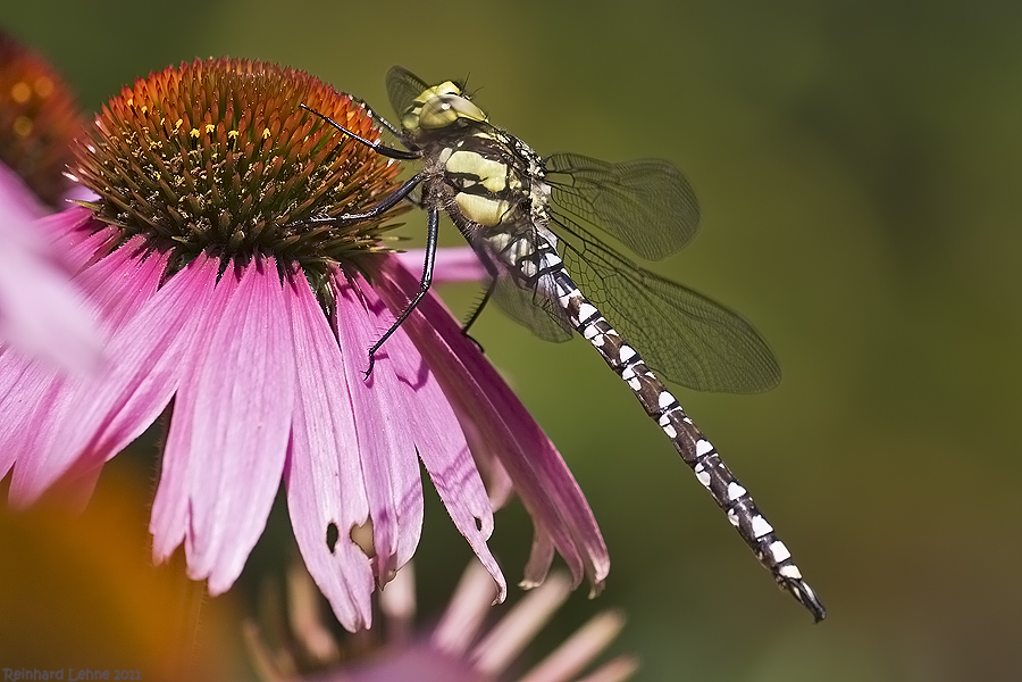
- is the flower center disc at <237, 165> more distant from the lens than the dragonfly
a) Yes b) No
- b
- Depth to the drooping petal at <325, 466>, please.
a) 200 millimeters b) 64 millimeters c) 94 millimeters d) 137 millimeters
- d
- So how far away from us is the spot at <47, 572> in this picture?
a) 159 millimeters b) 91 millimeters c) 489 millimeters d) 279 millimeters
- b
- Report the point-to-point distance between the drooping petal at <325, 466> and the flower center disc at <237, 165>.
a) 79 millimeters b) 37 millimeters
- b
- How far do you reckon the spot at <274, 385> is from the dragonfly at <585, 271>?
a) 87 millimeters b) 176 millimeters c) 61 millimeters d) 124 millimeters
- c
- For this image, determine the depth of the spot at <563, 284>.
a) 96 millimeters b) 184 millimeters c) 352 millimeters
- b
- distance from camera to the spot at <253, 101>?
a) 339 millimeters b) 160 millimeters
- b
